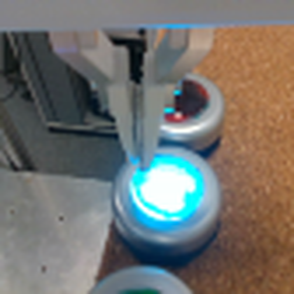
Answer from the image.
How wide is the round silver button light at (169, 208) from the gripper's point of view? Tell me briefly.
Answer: Best guess: 0.061 m.
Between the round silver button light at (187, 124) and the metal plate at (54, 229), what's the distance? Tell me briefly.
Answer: About 0.545 m.
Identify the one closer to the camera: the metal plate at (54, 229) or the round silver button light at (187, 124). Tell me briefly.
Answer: Looks like the round silver button light.
